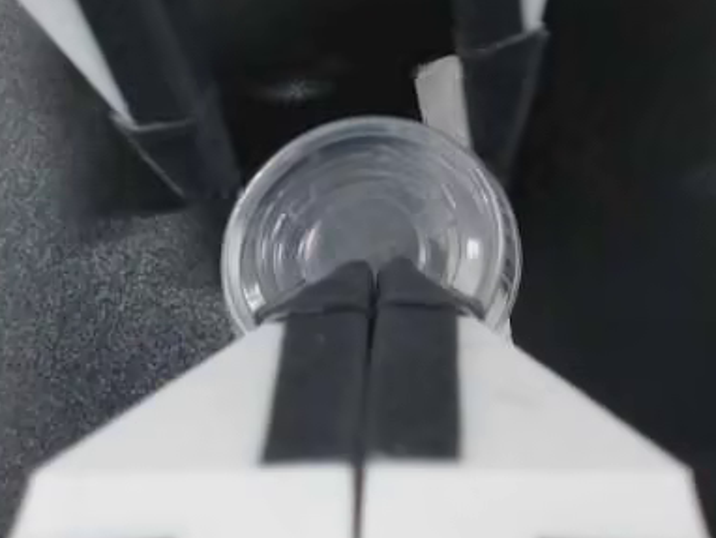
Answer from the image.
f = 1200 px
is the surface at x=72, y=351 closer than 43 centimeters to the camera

Yes

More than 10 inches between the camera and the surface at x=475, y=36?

No

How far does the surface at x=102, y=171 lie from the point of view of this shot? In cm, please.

23.5 centimeters

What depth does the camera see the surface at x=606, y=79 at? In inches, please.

8.6 inches

